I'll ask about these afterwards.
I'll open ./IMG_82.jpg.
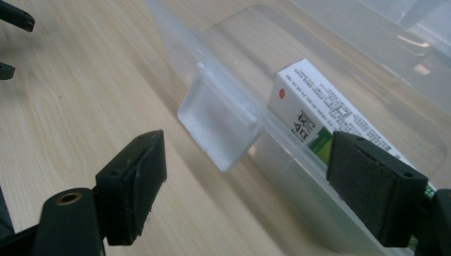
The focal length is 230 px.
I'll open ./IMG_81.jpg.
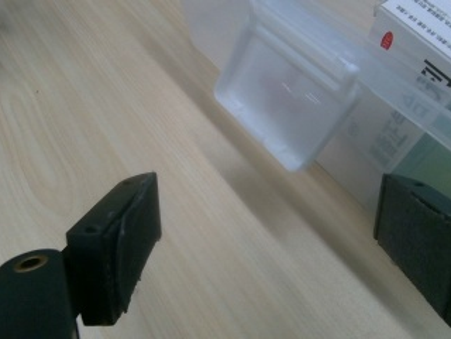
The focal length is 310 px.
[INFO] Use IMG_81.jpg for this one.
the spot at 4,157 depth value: 23 cm
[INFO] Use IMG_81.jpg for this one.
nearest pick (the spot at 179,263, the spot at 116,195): the spot at 116,195
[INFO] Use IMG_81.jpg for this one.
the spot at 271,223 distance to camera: 19 cm
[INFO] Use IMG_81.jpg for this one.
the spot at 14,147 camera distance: 24 cm
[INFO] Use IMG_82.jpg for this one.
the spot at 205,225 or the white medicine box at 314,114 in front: the white medicine box at 314,114
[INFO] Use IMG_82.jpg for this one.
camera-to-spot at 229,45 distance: 31 cm
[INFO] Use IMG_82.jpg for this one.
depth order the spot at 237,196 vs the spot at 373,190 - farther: the spot at 237,196
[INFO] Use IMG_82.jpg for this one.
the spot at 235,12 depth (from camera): 34 cm
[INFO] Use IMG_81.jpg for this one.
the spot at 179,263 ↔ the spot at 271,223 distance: 6 cm
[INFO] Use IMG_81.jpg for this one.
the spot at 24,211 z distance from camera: 21 cm
